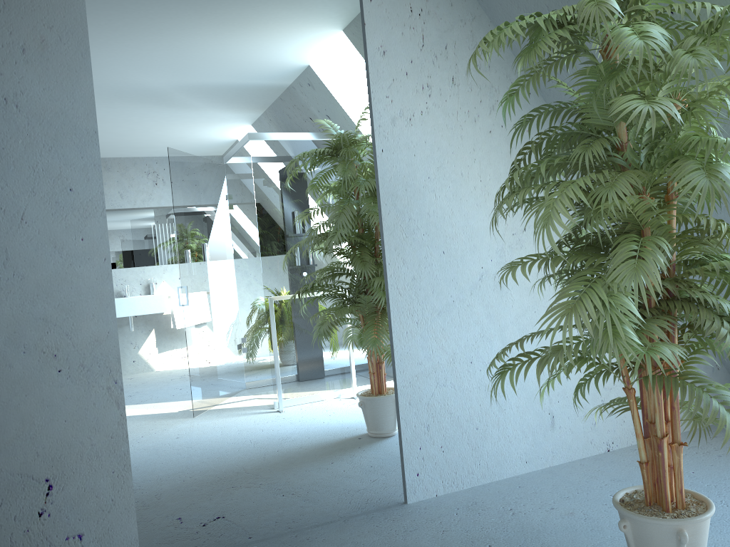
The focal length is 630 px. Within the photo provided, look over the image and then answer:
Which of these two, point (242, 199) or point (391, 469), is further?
point (391, 469)

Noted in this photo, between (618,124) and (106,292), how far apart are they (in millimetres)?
1818

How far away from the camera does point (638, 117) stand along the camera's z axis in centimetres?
178

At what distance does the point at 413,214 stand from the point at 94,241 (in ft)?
4.26

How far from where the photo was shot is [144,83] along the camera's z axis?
2372 mm

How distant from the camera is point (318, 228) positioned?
8.63ft

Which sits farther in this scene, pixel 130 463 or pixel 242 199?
pixel 242 199

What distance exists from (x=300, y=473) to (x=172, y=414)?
22.6 inches

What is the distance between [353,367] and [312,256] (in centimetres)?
50

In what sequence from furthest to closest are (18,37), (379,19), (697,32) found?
(379,19) → (18,37) → (697,32)

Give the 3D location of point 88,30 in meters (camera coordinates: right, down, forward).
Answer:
(-1.00, -0.88, 2.30)

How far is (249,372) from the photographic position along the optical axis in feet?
8.23

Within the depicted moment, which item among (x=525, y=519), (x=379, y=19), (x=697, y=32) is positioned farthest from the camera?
(x=379, y=19)

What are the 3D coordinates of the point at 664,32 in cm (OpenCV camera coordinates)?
(76, -61, 160)

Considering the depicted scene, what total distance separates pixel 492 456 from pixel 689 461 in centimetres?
93

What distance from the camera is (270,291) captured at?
2547 millimetres

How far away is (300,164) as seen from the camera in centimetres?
260

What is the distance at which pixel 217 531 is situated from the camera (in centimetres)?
245

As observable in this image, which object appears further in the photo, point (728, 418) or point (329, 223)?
point (329, 223)

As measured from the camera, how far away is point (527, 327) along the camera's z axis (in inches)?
119

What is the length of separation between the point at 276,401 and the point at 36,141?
131 cm

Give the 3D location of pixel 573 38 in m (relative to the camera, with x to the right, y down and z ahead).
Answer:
(0.64, -0.73, 1.95)

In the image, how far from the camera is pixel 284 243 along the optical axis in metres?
2.57
